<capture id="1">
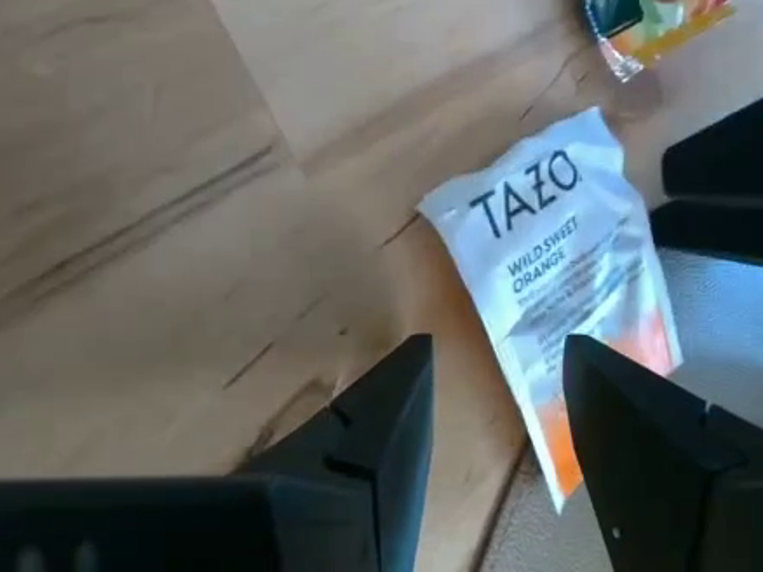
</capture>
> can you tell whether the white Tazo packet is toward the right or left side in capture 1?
right
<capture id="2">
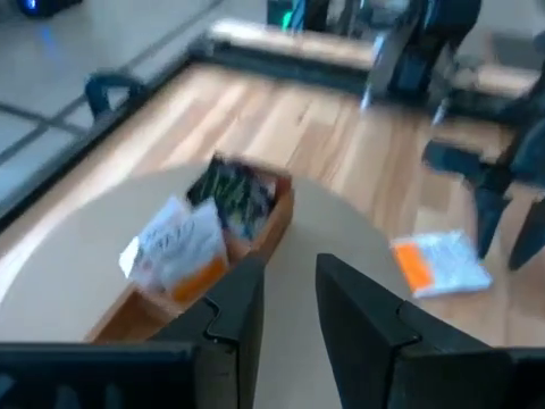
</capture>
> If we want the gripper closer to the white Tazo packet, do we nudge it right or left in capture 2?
left
